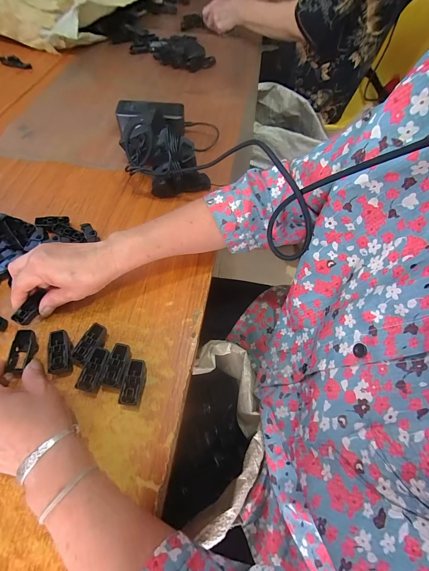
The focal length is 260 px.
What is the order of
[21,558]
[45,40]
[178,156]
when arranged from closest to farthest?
1. [21,558]
2. [178,156]
3. [45,40]

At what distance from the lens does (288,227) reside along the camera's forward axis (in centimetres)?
34.3

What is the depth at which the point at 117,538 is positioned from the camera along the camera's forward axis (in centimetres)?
20.1

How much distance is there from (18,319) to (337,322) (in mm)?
366

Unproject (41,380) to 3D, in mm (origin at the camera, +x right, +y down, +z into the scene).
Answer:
(-188, 103, 286)

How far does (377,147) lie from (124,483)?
386 millimetres

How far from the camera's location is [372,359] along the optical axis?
0.216 metres

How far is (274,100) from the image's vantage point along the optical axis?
0.895 meters

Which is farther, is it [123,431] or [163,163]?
[163,163]

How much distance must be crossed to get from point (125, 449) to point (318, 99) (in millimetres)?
1118

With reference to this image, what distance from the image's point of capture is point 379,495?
174mm

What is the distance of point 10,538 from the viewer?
250 millimetres

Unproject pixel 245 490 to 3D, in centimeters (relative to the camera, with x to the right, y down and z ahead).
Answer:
(3.9, 25.7, 33.1)

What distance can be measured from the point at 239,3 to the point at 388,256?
110.1cm

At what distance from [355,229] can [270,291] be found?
9.86 inches

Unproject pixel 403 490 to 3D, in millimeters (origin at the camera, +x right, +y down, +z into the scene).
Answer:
(116, 126, 161)

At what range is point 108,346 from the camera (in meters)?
0.339

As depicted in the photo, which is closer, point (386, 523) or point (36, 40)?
point (386, 523)

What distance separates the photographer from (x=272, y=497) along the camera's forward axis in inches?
13.18

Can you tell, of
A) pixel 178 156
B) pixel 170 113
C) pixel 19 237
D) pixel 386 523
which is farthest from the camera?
pixel 170 113

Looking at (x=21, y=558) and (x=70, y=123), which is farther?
(x=70, y=123)

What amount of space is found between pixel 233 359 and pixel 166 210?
0.961ft

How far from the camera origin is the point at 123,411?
1.001 feet
